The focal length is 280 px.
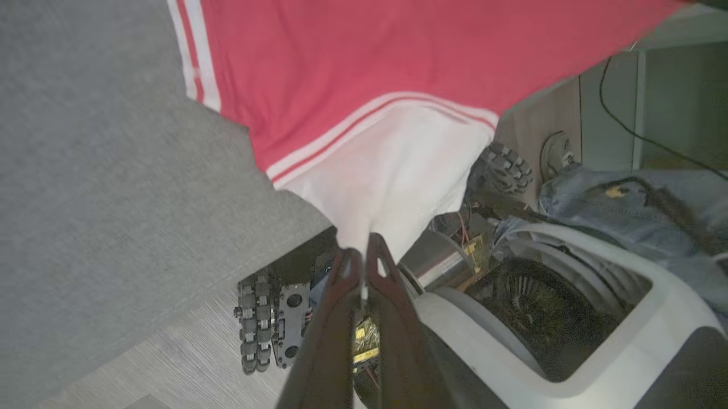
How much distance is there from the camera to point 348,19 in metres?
0.165

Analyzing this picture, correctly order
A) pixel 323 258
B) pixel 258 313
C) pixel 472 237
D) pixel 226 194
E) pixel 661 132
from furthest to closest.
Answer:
pixel 661 132 > pixel 472 237 > pixel 323 258 > pixel 258 313 > pixel 226 194

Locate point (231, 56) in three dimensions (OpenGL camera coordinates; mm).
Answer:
(-73, 89, -151)

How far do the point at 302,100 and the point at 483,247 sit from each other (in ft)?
1.977

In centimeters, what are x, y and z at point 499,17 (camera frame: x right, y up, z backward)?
(9.7, 14.2, -19.2)

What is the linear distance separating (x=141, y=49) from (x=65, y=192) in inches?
3.48

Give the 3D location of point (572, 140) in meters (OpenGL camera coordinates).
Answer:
(0.675, 0.247, -0.876)

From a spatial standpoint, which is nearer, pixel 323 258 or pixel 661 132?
pixel 323 258

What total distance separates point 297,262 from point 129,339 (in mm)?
276

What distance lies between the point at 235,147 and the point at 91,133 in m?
0.071

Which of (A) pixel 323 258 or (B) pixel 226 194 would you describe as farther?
(A) pixel 323 258

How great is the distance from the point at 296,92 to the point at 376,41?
0.061m

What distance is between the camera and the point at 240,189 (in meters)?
0.187

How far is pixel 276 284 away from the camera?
17.27 inches

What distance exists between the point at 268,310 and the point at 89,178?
319 mm

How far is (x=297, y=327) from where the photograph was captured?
1.521ft

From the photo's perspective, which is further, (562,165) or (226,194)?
(562,165)

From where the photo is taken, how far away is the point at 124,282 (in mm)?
176

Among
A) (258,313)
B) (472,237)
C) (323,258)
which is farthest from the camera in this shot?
(472,237)

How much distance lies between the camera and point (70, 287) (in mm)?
162

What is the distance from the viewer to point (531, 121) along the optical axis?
2.556 feet

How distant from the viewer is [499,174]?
0.566m

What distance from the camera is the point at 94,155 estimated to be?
0.143 meters
